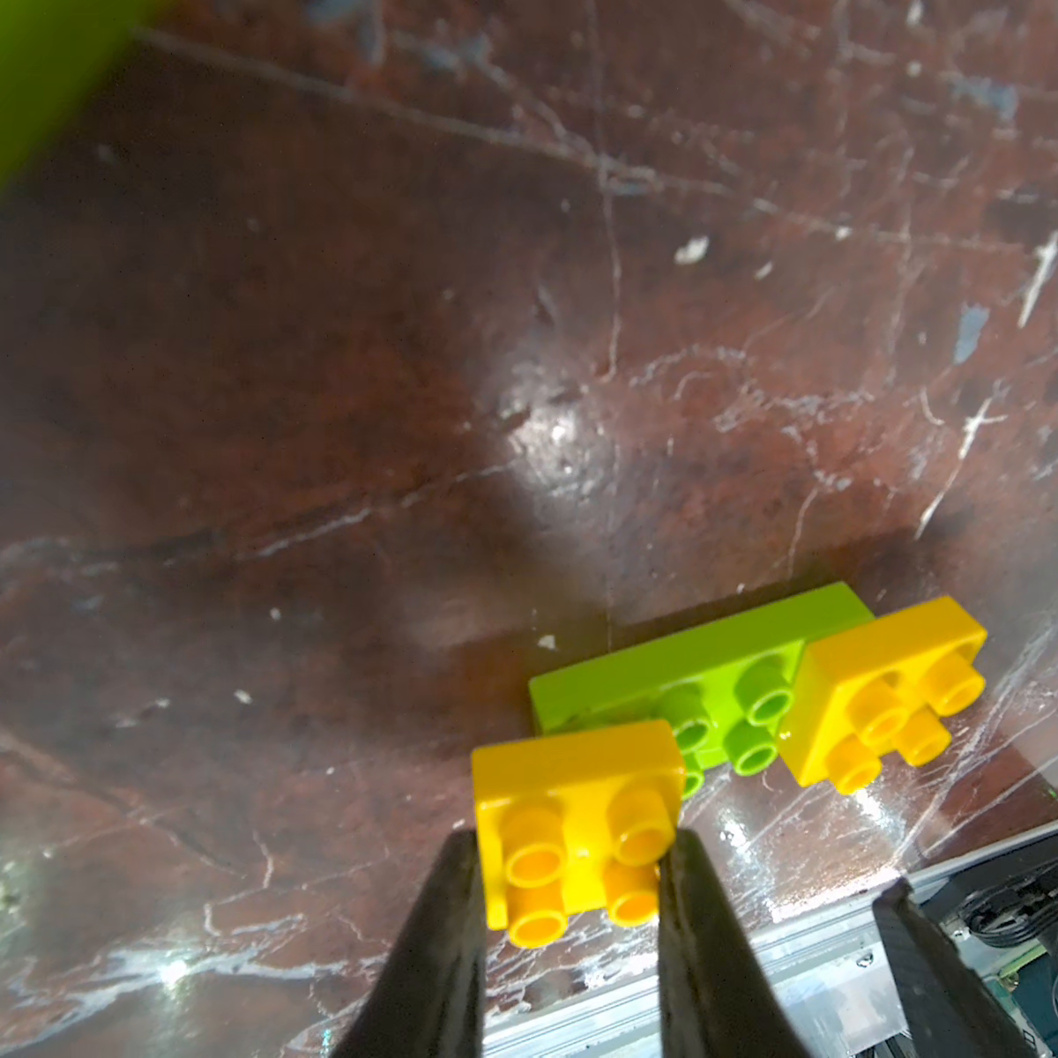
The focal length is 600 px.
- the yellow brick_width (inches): 1.1
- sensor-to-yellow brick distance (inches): 3.4
